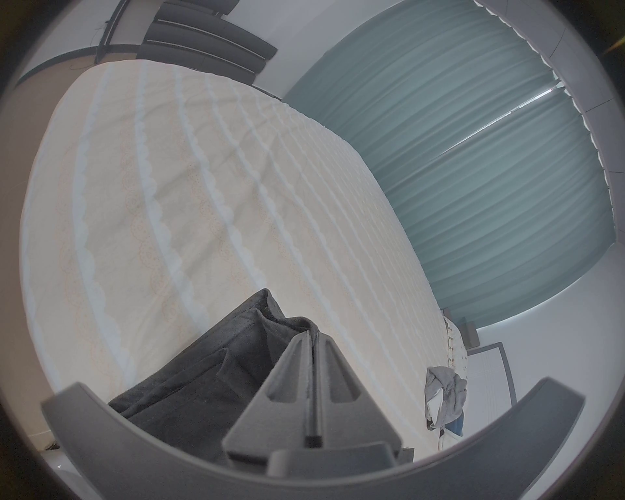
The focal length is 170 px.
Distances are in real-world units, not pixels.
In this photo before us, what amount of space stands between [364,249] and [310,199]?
199 millimetres

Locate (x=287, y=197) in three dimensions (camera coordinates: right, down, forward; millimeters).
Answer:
(-42, -91, 286)

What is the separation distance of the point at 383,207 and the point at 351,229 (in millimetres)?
584

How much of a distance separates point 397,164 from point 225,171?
1518 millimetres

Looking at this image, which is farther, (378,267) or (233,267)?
(378,267)

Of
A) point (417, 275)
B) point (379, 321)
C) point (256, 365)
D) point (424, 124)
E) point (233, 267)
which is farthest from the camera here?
point (424, 124)

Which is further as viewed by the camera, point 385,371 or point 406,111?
point 406,111

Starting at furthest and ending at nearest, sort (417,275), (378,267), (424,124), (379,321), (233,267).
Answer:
(424,124), (417,275), (378,267), (379,321), (233,267)

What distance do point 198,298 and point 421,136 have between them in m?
1.716

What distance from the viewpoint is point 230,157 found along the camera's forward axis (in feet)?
0.743

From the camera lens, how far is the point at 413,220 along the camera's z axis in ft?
4.404

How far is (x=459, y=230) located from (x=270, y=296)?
1626 mm

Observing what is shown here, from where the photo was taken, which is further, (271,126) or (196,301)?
(271,126)

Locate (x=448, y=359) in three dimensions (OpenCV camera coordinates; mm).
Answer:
(888, 711, 783)

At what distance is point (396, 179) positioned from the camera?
52.18 inches

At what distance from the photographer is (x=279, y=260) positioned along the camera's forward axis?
0.223 meters

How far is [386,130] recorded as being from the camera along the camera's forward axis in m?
1.231

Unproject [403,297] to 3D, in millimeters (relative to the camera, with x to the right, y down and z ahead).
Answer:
(318, 163, 526)

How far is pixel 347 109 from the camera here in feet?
4.378

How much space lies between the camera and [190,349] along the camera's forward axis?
0.361 feet

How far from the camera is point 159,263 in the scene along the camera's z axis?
0.119 metres

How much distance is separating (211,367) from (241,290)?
0.081 m

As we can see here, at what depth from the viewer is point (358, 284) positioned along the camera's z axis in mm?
339
